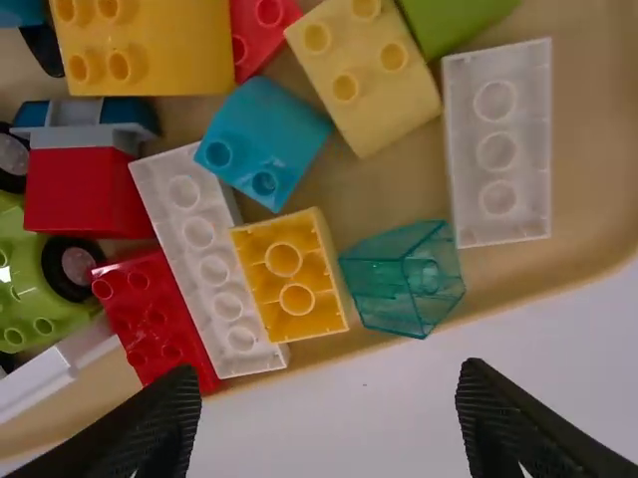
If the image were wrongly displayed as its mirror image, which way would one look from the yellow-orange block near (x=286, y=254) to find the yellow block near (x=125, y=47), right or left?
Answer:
right
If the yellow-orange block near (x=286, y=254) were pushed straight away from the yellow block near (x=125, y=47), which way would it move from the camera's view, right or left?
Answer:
right
